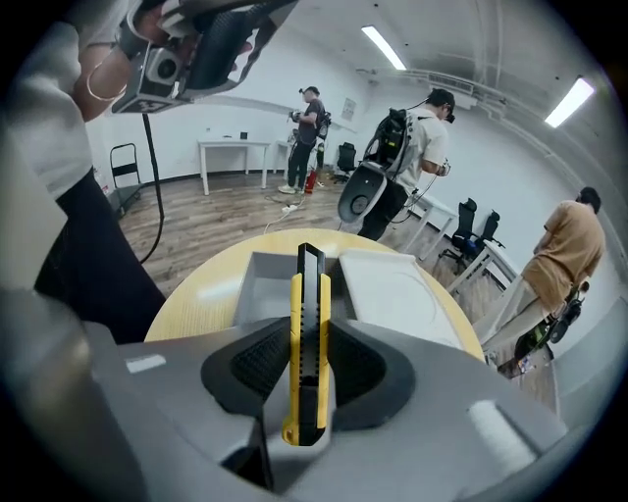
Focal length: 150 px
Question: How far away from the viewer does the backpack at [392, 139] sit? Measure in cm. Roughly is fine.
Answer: 72 centimetres.

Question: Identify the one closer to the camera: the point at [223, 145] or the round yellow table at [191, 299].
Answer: The round yellow table at [191, 299].

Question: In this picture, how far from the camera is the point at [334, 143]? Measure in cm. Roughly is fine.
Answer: 336 centimetres.

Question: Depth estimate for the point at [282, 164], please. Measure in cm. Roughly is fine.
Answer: 313 centimetres.

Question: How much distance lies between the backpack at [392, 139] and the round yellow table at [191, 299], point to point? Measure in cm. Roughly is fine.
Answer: 113 centimetres.

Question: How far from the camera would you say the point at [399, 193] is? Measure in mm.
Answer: 845 millimetres.

